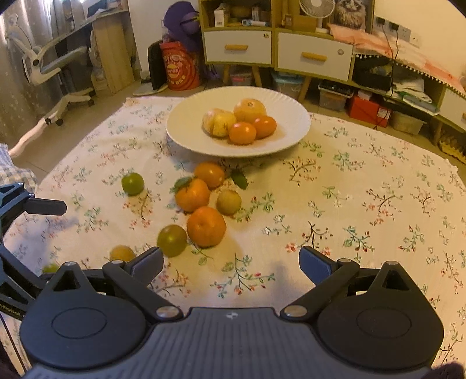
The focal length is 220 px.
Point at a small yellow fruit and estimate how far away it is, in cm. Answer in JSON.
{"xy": [229, 201], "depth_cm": 22.4}
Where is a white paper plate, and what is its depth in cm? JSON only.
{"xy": [291, 117], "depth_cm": 30.4}
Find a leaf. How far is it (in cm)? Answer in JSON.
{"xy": [238, 178], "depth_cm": 26.6}
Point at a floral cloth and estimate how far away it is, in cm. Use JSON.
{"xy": [356, 192], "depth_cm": 23.5}
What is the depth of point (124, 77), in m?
1.481
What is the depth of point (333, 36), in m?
0.703
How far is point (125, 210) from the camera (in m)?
0.245
